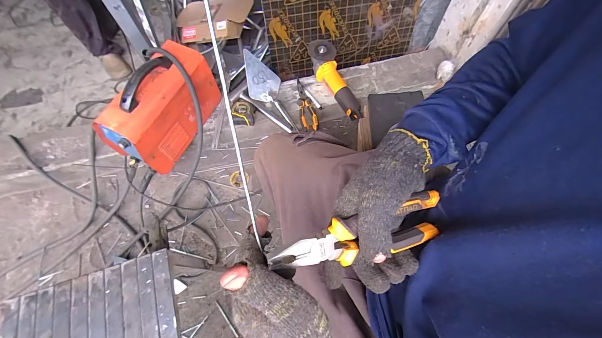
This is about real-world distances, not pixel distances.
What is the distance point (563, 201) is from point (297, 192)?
39.6cm

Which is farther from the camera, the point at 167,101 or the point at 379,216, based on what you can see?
the point at 167,101

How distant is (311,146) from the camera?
0.561 m

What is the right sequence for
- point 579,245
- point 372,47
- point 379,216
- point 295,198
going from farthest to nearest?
point 372,47 → point 295,198 → point 379,216 → point 579,245

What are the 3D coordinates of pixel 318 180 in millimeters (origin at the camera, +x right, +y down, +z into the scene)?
(33, 21, 511)

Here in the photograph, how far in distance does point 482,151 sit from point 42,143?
3.873 ft

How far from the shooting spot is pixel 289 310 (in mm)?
209

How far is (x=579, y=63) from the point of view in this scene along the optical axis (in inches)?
7.71

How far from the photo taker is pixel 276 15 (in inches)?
34.34

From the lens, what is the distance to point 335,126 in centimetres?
100.3

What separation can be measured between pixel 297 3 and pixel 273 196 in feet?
2.151

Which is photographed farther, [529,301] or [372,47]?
[372,47]

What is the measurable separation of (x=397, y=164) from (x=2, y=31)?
2.412 m

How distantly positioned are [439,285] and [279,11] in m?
0.878

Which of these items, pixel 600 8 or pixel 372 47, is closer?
pixel 600 8

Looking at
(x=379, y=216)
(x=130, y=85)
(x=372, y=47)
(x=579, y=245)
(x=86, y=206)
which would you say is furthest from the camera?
(x=372, y=47)

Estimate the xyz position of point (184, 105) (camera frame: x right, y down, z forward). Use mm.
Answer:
(-332, -182, 774)

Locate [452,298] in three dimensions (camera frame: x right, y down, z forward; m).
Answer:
(0.148, 0.127, 0.266)

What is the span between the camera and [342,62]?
106.3 cm

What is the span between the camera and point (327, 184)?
0.511 meters

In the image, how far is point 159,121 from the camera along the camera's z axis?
2.301 ft

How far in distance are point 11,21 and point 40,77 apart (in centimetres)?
56.0

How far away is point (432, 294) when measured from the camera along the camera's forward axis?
30.1 cm
